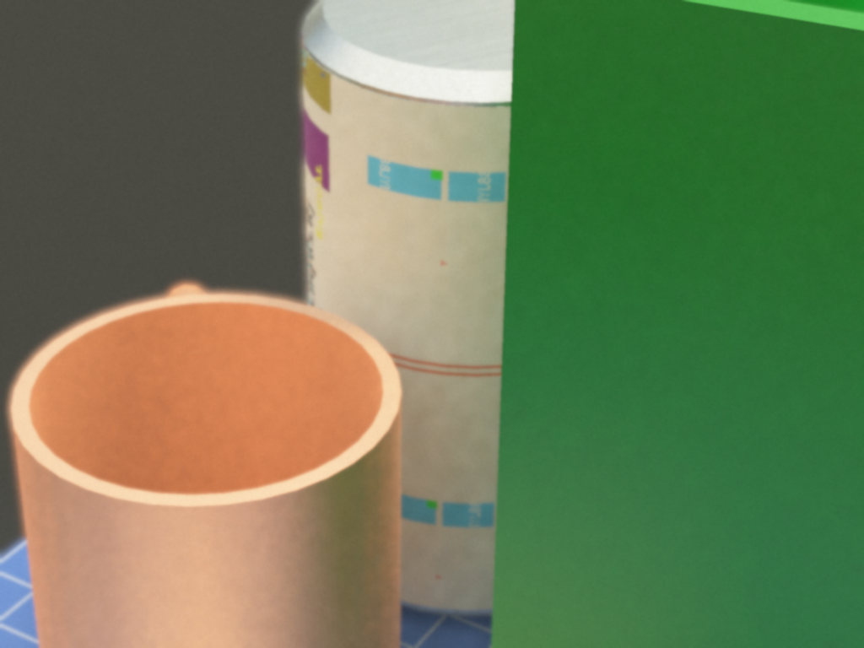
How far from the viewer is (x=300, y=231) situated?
2459 mm

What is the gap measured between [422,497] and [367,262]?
0.168ft

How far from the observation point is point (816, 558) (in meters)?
0.272

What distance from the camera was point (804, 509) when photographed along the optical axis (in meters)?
0.268

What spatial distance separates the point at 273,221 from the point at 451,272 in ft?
7.019

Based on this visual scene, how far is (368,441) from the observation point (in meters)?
0.321

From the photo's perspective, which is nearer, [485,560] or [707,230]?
[707,230]

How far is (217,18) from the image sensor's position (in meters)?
3.056

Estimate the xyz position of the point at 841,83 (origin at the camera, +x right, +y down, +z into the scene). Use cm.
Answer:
(5.0, -2.9, 23.7)

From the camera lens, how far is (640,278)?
10.29 inches

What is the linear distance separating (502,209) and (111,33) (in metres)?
2.735

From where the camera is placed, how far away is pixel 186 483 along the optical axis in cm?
37.9

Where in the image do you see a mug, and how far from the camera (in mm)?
(210, 433), 374 mm

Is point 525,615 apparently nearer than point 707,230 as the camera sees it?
No

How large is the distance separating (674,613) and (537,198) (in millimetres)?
68

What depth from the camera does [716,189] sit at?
25.0 centimetres

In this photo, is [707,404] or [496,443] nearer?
[707,404]

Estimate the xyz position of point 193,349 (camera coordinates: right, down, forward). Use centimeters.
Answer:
(-4.5, 0.5, 36.4)
